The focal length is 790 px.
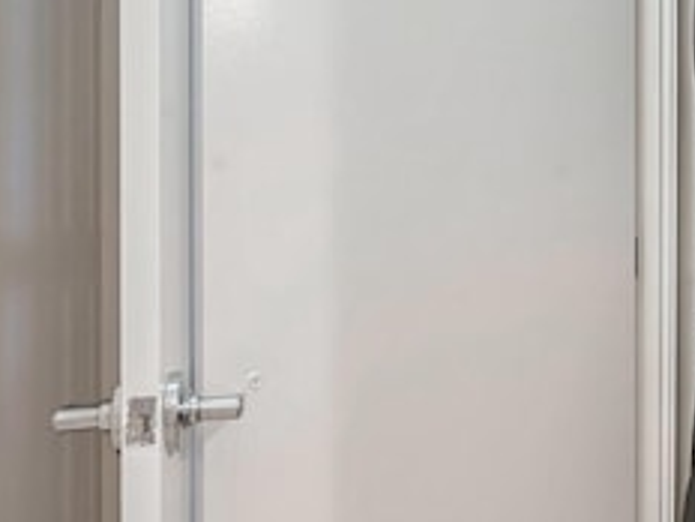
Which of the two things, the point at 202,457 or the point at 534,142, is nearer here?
the point at 202,457

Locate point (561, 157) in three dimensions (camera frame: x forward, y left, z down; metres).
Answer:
(1.34, -0.38, -0.18)

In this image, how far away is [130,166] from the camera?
0.94 metres

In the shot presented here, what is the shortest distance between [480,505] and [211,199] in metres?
0.63

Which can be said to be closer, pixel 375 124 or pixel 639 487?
pixel 375 124

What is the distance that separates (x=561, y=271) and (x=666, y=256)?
27 centimetres

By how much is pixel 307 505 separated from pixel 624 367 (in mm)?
625

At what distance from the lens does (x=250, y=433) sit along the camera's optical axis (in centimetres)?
113

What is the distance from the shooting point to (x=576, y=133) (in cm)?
135

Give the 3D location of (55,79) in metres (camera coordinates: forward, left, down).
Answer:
(1.39, 0.42, -0.28)

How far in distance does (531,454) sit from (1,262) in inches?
32.2

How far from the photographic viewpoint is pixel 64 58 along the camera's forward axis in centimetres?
142

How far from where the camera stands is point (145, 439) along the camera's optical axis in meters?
0.92

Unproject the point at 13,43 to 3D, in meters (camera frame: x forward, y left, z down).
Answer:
(1.25, 0.42, -0.30)

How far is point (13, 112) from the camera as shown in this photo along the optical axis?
49.4 inches

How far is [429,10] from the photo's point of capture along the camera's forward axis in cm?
123

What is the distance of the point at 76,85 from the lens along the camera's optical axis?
58.2 inches

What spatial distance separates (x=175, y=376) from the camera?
3.25ft

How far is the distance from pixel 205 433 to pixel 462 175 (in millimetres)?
526

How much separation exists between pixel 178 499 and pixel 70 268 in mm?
575

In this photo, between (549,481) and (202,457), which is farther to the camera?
(549,481)
